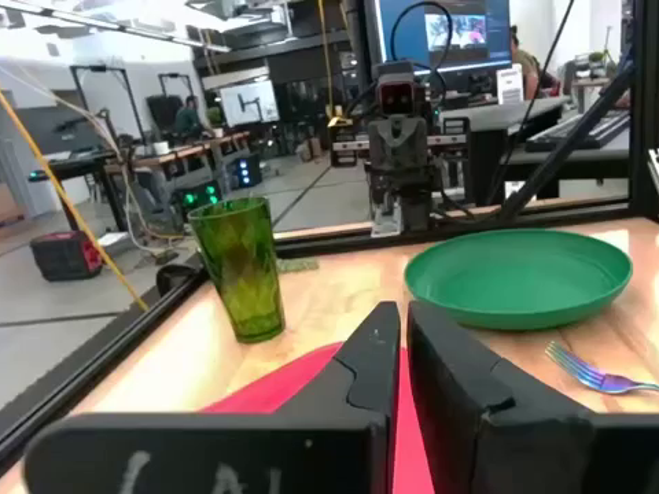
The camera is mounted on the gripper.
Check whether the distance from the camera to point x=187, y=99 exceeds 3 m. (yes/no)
Yes

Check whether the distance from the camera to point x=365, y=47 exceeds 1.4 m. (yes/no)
No

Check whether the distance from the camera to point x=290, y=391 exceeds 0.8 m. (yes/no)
No

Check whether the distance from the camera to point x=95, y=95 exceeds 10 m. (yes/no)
No

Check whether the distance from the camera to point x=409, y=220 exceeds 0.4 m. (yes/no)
Yes

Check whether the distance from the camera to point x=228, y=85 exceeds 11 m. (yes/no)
No

